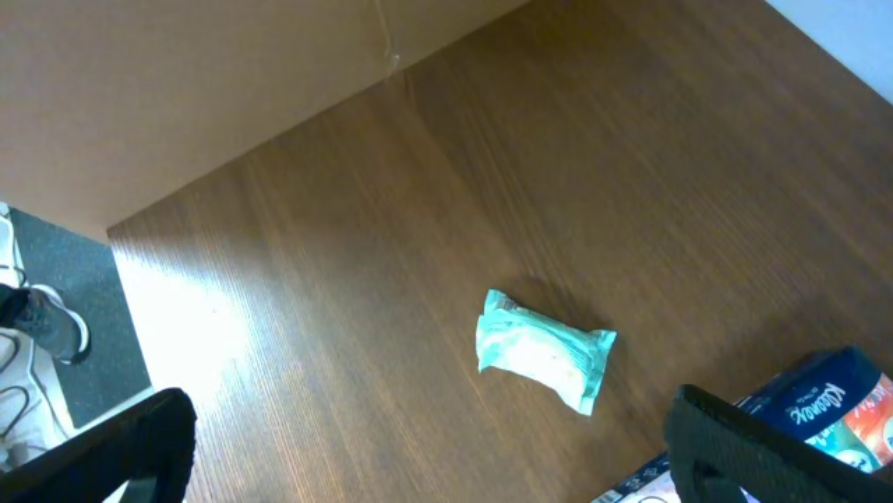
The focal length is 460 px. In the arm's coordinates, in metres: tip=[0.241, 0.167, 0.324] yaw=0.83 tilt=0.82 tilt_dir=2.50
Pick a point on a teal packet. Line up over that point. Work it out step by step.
Teal packet: at (532, 347)
Going straight down, the gripper lands at: (481, 420)
Gap right in the image ≈ 0.044 m
Gap up in the image ≈ 0.060 m
Image right, in the arm's axes = (cos(yaw), sin(yaw)) = (cos(0.83), sin(0.83)) = (0.675, 0.738)
Image up, in the arm's axes = (-sin(yaw), cos(yaw)) = (-0.738, 0.675)
Move = gap right × image right + gap up × image up = 0.044 × (0.675, 0.738) + 0.060 × (-0.738, 0.675) = (-0.015, 0.073) m
New position = tip + move = (0.241, 0.167) + (-0.015, 0.073) = (0.226, 0.240) m
Length of the move = √((-0.015)² + 0.073²) = 0.075 m
Lined up to begin with (within 0.02 m)? 0.075 ≥ 0.02, so no
